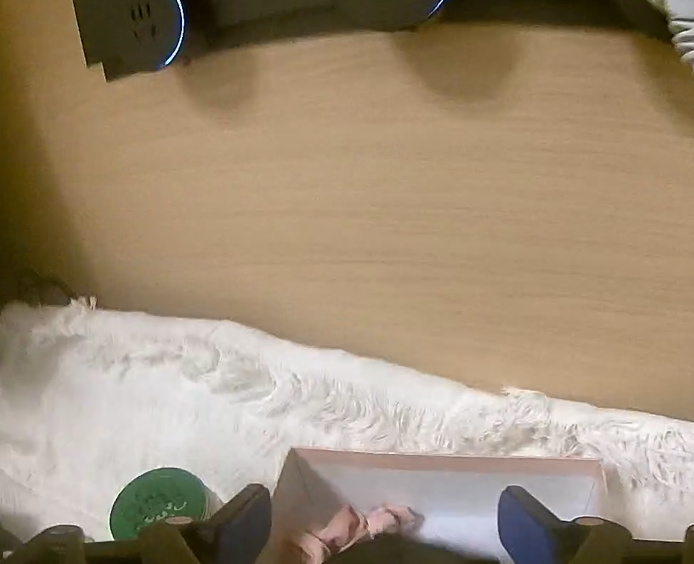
depth of point (484, 0)
22.4 centimetres
Identify the one closer to the camera: point (216, 127) or point (646, 451).
Point (646, 451)
What's the depth of point (220, 367) in this frame?
35.5 centimetres
